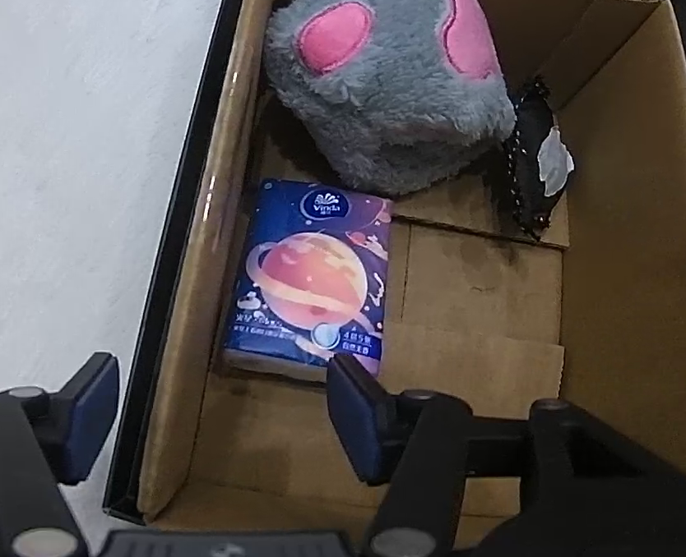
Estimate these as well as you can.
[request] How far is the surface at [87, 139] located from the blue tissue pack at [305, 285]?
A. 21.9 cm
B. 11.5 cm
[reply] B
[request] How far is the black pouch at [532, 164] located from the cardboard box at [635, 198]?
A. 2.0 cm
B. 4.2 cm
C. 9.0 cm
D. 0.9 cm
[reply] B
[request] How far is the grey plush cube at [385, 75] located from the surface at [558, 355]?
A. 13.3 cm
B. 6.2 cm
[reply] A
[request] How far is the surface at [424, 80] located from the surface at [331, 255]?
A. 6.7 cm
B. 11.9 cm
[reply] A
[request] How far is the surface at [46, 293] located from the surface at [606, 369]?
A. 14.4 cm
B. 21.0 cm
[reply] B
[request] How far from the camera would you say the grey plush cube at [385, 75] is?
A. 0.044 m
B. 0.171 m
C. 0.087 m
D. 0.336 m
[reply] B
